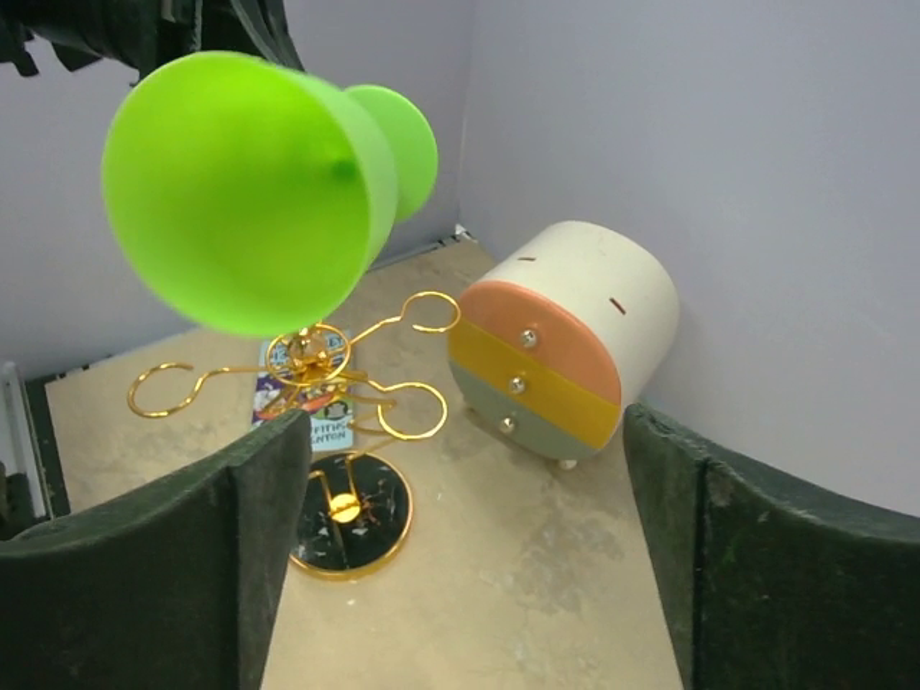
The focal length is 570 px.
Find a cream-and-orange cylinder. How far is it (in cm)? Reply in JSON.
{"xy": [564, 334], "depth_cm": 57.5}
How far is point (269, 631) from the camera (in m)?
0.12
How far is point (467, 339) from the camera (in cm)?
67.5
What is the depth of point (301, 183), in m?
0.20
